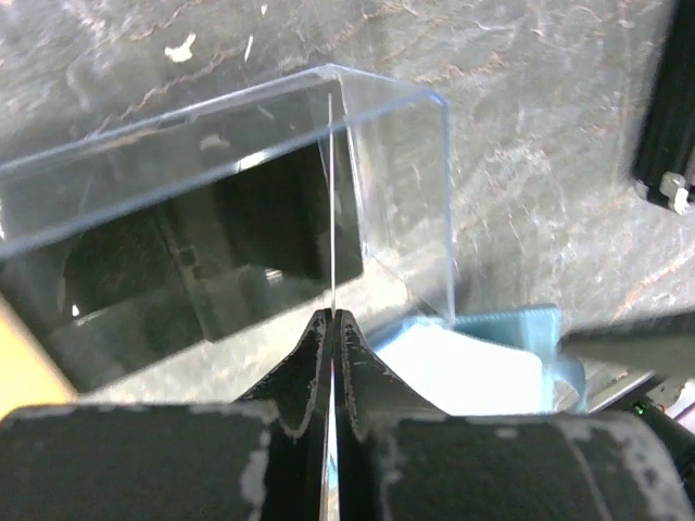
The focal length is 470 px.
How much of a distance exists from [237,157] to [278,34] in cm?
4.5

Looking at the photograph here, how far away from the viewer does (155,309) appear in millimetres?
185

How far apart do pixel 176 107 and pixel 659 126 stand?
10.75 inches

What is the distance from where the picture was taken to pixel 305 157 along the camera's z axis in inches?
7.31

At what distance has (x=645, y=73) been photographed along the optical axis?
0.873 ft

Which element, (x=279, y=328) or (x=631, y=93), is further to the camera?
(x=631, y=93)

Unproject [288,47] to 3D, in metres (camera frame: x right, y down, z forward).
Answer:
(-0.021, -0.076, 0.166)

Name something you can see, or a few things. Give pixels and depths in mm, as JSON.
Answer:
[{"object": "thin card", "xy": [331, 206], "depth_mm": 204}]

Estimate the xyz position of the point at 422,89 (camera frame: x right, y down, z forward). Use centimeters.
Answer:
(3.2, -7.3, 20.1)

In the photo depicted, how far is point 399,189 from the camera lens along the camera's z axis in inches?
8.64

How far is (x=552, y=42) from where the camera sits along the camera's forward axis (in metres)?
0.22

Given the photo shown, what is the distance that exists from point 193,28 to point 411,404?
5.33 inches

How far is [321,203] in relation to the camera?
0.658 feet

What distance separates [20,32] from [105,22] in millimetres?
23

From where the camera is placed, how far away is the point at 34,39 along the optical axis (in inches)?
5.17

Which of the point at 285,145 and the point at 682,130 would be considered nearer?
the point at 285,145

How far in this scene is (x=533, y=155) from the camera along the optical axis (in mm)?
253

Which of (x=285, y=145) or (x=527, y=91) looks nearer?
(x=285, y=145)
